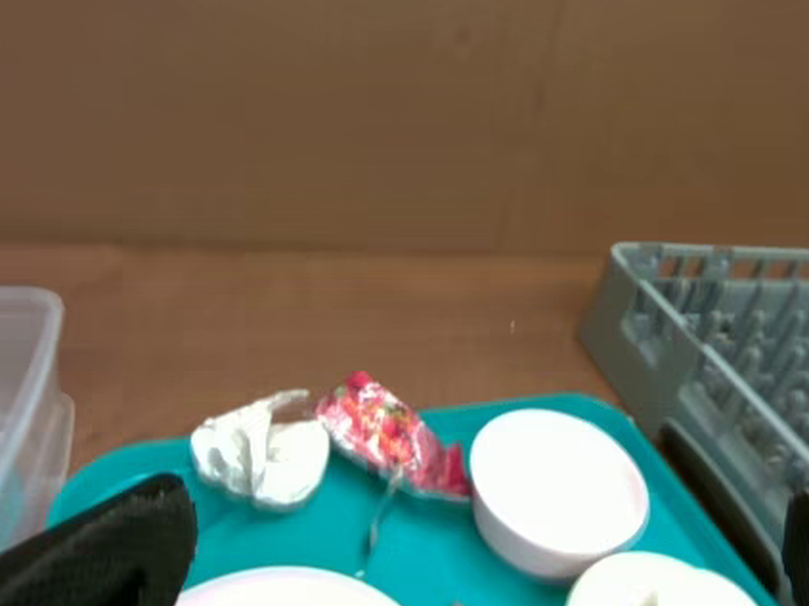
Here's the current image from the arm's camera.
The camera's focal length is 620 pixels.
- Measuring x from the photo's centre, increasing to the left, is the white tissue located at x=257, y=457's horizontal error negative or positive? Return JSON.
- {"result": "positive"}
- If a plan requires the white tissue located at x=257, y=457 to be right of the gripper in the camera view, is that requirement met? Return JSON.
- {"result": "no"}
